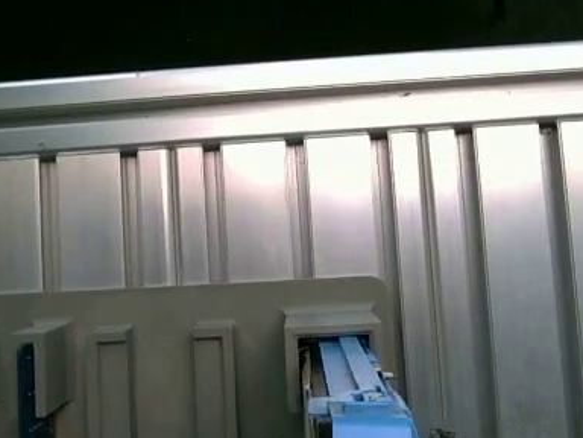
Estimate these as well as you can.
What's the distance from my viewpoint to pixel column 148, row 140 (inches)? 11.0 in.
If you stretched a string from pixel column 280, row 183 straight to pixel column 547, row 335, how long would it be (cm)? 14.0 cm.
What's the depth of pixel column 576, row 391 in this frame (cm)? 27.8 cm.
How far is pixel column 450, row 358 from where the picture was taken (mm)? 278 mm.
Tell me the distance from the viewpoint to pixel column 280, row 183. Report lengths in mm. 279 mm.
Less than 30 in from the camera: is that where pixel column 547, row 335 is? Yes.
